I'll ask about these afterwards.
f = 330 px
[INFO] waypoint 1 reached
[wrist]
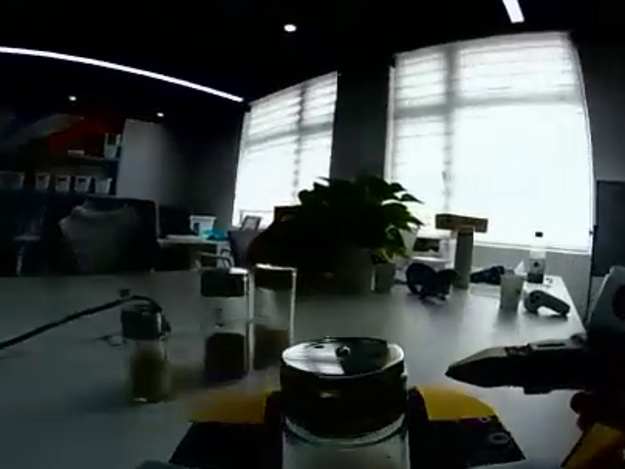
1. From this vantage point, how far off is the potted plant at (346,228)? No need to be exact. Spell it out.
Ninety-eight centimetres
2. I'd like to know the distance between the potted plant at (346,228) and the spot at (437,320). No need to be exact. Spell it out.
Forty-three centimetres
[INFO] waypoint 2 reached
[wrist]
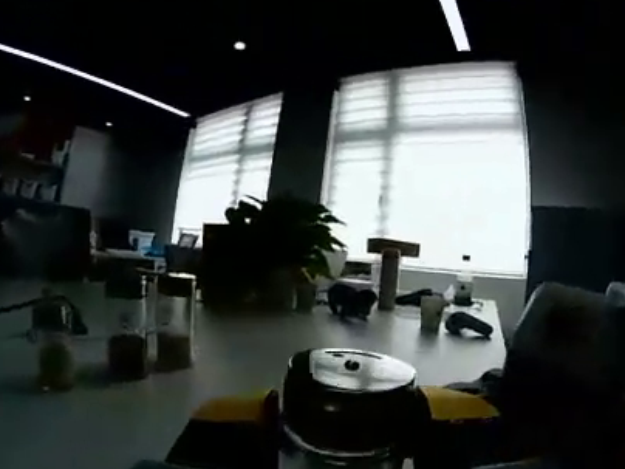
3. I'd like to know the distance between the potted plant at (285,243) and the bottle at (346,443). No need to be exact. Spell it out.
Ninety centimetres
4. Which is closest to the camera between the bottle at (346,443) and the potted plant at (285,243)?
The bottle
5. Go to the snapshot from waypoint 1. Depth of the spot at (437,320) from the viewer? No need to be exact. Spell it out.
Sixty-three centimetres
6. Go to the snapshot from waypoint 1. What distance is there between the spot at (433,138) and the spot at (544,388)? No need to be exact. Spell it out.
Two hundred fifty-eight centimetres
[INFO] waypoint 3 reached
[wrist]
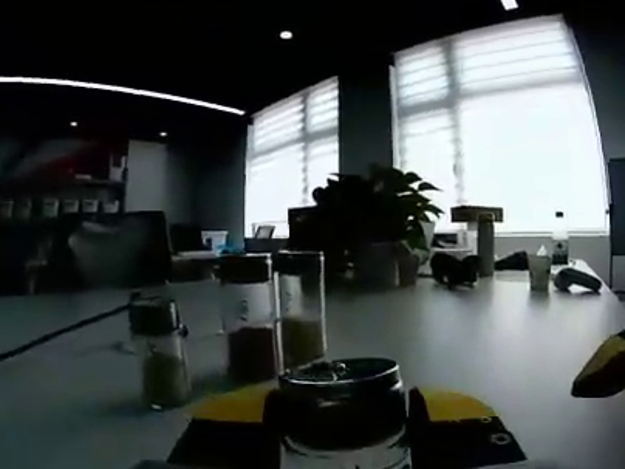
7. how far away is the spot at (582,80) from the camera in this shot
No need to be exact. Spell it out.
One hundred fifty-one centimetres
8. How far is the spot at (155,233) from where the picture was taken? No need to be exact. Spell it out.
One hundred three centimetres
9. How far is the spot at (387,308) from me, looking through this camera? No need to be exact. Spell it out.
Sixty centimetres
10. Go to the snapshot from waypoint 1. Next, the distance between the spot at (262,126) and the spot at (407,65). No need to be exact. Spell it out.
Two hundred eight centimetres
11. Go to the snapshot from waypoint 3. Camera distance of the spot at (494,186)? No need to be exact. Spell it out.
Two hundred eight centimetres
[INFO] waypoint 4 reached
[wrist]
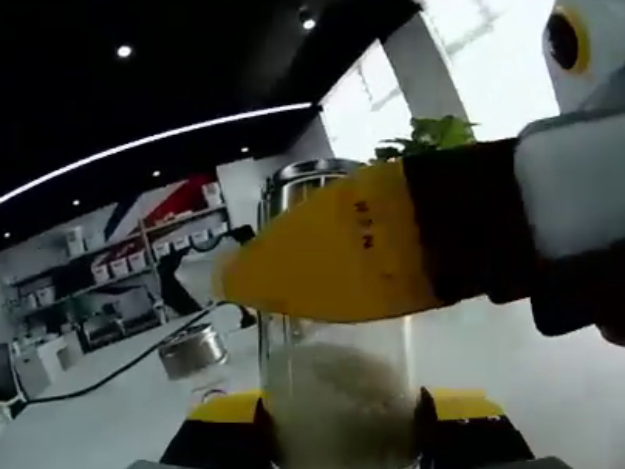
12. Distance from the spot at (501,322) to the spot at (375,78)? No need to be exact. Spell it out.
Three hundred fifty-six centimetres
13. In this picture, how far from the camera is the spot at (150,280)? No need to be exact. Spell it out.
Four hundred forty-nine centimetres
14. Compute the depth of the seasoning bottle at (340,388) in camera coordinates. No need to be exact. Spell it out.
Eight centimetres
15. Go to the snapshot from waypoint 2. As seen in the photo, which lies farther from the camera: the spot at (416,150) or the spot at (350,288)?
The spot at (416,150)
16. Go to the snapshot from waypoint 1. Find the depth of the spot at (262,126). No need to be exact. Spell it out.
Four hundred six centimetres
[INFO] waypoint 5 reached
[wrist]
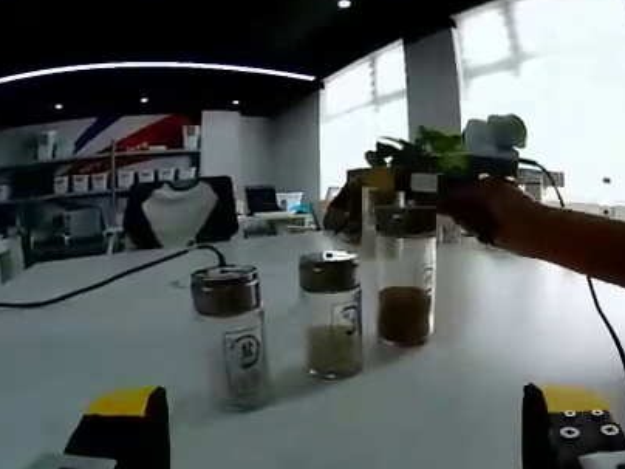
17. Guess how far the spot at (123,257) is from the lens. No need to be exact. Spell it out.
Eighty-six centimetres
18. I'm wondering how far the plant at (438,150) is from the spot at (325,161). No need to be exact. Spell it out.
Three hundred fifty centimetres
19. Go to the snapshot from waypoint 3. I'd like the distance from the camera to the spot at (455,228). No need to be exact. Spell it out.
Two hundred nine centimetres
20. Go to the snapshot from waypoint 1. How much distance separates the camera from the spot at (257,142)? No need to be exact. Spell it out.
Four hundred ten centimetres
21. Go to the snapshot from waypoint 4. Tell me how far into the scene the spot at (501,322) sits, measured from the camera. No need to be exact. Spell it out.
Twenty-three centimetres
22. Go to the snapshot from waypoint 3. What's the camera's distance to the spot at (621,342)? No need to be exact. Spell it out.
Ten centimetres
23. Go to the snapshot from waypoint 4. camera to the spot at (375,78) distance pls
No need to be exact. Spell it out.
Three hundred twenty-six centimetres
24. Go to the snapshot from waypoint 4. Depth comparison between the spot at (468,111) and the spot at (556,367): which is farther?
The spot at (468,111)
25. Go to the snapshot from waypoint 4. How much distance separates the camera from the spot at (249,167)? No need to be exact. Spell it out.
Five hundred forty-seven centimetres
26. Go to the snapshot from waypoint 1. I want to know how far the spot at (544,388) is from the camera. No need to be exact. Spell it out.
Seventeen centimetres
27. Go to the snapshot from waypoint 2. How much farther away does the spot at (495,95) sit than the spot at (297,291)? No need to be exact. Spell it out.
One hundred twelve centimetres
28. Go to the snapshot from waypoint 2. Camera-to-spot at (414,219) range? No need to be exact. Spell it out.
Two hundred thirty-nine centimetres
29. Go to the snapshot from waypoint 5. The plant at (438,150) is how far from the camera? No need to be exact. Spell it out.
Ninety-two centimetres
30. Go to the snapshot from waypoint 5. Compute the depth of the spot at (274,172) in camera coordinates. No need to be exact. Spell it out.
Five hundred fifty-six centimetres
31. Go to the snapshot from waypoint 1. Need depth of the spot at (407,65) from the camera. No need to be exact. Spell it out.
Two hundred sixty-four centimetres
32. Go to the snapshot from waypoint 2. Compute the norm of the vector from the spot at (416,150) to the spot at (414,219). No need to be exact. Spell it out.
Fifty-five centimetres
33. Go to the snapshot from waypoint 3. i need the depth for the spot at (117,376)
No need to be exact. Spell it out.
Twenty-seven centimetres
